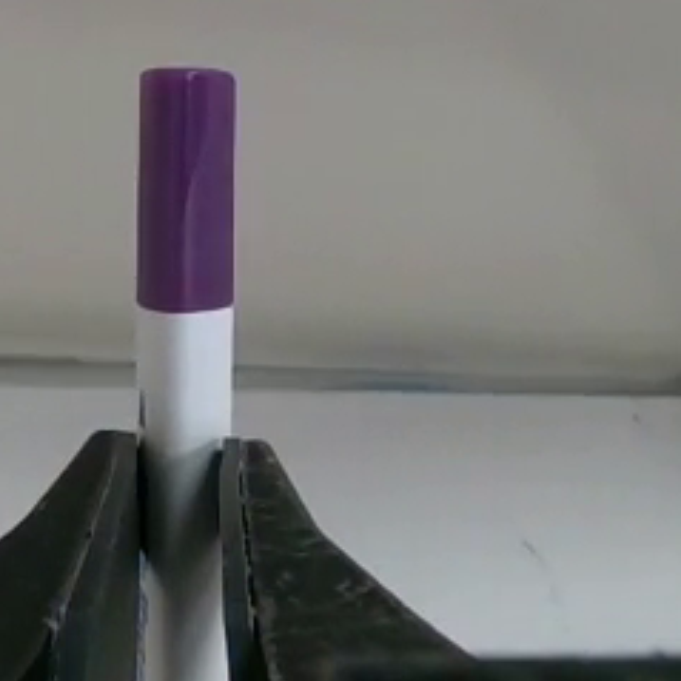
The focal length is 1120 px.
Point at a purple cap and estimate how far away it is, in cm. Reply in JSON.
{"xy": [183, 106], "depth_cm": 13.6}
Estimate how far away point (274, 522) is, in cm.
10.8
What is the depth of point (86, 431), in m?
0.609
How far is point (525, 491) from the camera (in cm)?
71.3
